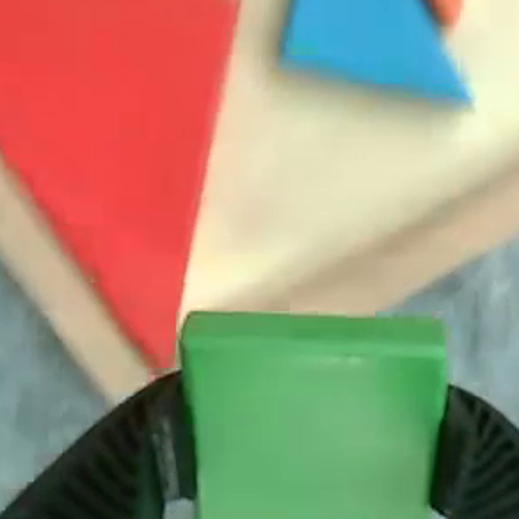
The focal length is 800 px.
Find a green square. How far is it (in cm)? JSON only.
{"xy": [315, 409], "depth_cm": 11.2}
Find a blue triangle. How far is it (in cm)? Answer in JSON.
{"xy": [363, 23], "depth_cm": 13.2}
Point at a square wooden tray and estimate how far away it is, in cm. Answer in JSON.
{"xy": [347, 196], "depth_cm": 14.9}
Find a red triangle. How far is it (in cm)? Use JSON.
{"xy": [86, 59], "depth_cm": 13.3}
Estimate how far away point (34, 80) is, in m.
0.134
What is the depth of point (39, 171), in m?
0.139
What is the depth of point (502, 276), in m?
0.156
